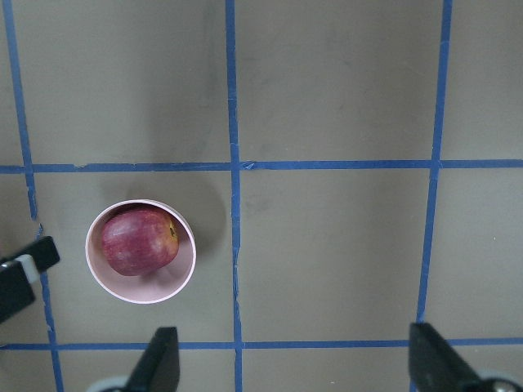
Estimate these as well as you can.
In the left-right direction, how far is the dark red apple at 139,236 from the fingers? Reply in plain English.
Centering the tool tip on the dark red apple at 139,236 calls for a sideways translation of 143 millimetres to the left.
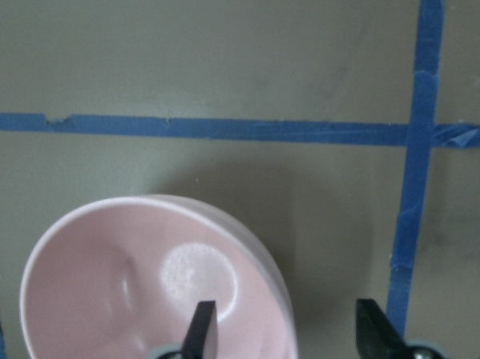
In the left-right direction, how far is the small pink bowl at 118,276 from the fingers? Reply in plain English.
Centering the tool tip on the small pink bowl at 118,276 calls for a sideways translation of 85 millimetres to the left.
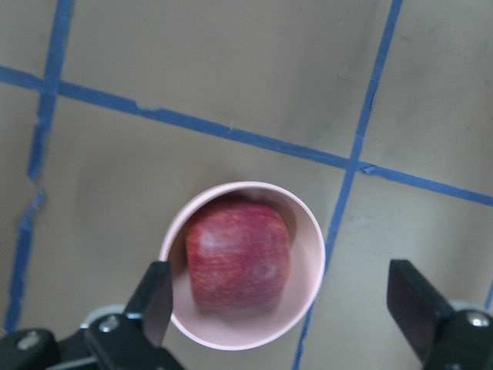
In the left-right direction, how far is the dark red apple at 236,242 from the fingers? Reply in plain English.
Centering the tool tip on the dark red apple at 236,242 calls for a sideways translation of 23 millimetres to the left.
